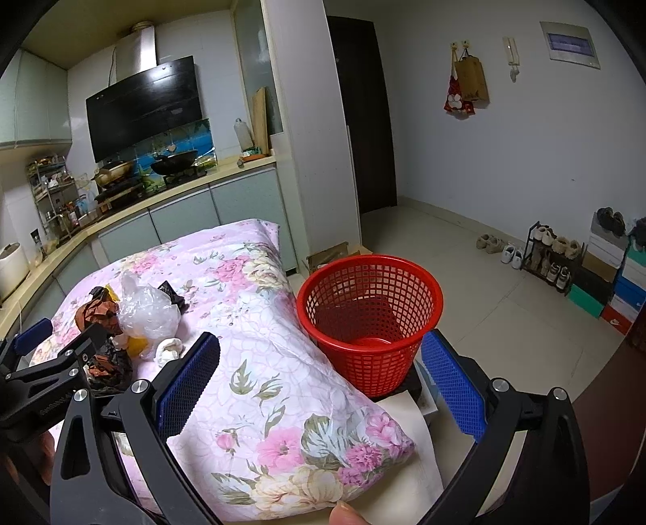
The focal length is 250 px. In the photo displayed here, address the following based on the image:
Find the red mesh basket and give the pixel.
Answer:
(372, 307)

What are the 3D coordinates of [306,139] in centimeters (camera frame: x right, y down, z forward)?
(-6.3, -57.3, 102.8)

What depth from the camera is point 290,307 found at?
346 millimetres

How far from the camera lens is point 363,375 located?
31.5 centimetres

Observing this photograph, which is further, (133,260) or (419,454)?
(133,260)

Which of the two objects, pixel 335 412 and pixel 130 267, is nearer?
pixel 335 412

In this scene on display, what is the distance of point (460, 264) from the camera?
143.3cm

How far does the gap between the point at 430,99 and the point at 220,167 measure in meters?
1.72

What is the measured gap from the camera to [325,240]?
4.282ft

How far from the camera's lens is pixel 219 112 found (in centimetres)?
142.3

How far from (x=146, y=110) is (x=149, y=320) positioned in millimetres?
1667

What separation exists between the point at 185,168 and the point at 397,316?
1.46 metres

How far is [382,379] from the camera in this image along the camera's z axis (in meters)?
0.32

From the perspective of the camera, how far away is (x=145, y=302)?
0.25m

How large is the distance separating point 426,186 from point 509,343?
5.446 feet

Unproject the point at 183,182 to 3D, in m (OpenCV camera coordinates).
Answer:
(-0.755, -0.459, 1.171)

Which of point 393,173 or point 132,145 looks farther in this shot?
point 393,173

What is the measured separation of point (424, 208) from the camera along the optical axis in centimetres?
220.4
